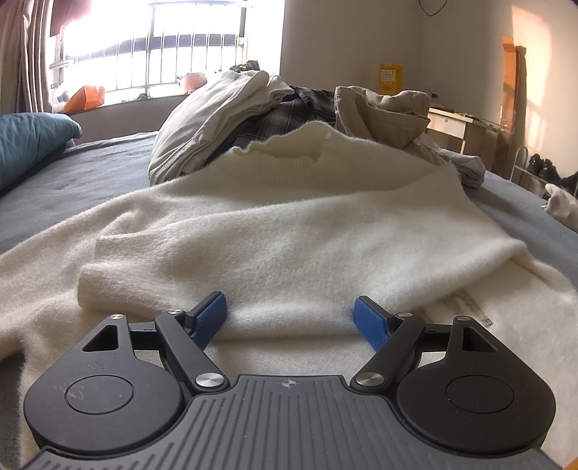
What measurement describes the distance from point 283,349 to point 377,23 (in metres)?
2.282

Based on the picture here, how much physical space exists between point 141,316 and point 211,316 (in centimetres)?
5.5

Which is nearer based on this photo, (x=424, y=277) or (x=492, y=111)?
(x=424, y=277)

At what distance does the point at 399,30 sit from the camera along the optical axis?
5.170ft

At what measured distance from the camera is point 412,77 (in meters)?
1.788

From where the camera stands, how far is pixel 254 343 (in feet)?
0.437

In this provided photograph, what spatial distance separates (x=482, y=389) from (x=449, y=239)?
0.194 meters

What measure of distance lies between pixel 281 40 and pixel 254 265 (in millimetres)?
1767

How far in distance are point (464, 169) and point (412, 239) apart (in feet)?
1.066

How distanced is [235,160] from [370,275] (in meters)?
0.197

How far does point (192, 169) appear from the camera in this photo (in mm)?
318

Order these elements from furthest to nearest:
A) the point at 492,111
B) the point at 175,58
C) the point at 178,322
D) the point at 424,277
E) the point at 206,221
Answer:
the point at 175,58
the point at 492,111
the point at 206,221
the point at 424,277
the point at 178,322

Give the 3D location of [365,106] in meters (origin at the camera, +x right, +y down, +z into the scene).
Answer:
(0.105, -0.184, 0.334)

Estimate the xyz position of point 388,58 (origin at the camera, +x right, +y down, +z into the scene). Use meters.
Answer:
(0.759, -1.396, 1.657)

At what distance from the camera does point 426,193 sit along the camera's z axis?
29.4cm

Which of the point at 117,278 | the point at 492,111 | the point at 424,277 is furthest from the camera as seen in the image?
the point at 492,111

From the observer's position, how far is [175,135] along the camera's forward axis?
34.5 cm

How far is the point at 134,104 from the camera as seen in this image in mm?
1221

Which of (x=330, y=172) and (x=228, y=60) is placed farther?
(x=228, y=60)

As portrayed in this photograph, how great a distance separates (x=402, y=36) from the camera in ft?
5.267

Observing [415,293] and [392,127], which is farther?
[392,127]

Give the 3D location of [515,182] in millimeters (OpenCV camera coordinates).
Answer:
(1429, -363, 1247)

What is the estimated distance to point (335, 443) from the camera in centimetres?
4.1
